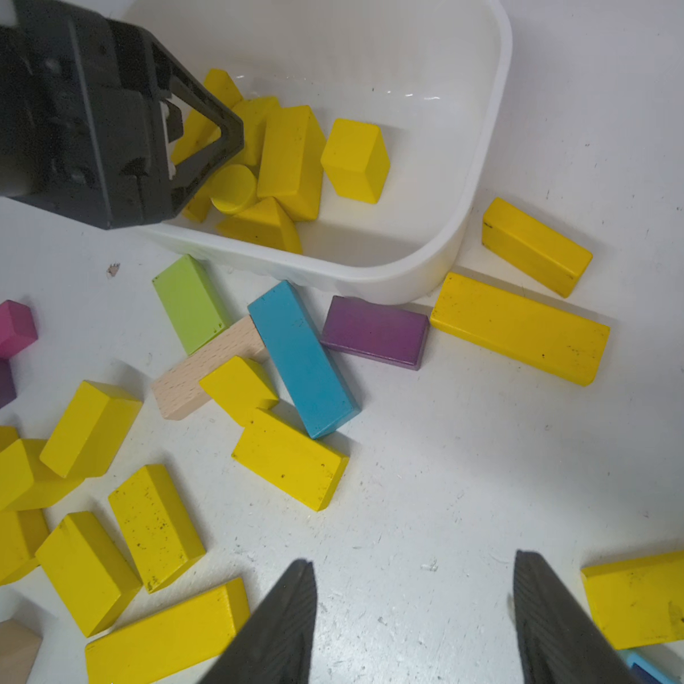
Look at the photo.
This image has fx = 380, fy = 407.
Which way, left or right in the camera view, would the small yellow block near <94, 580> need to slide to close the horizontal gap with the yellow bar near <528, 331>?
Right.
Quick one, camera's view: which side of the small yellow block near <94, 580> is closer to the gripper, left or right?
Right.
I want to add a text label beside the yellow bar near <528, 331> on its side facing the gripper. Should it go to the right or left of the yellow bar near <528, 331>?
Left.
